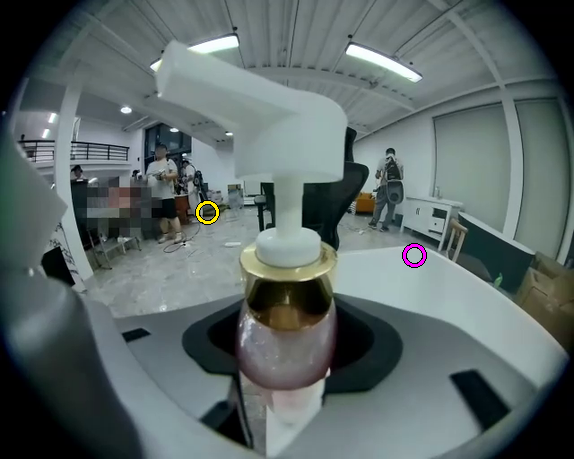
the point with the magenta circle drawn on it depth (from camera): 0.43 m
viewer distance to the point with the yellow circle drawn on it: 3.79 m
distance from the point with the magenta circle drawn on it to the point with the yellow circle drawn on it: 4.56 m
